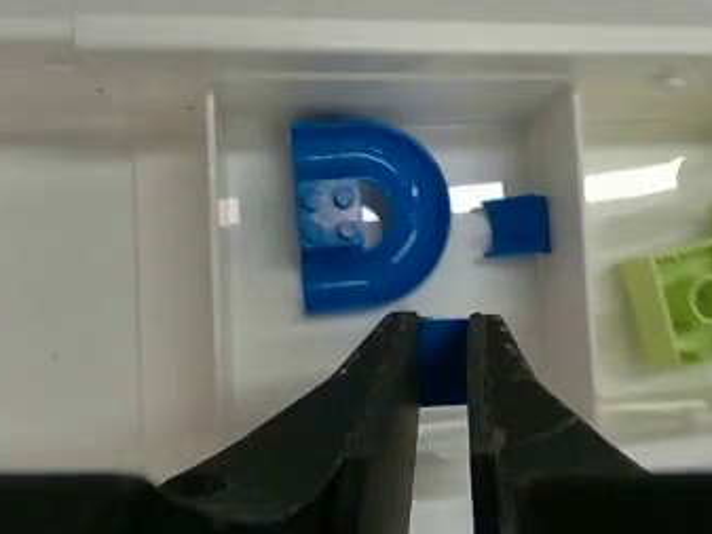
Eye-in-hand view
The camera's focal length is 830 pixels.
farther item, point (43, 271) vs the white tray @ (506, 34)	Point (43, 271).
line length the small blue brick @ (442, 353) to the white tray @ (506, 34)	8cm.
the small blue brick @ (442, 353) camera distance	14cm.
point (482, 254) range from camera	23cm.
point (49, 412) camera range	22cm.
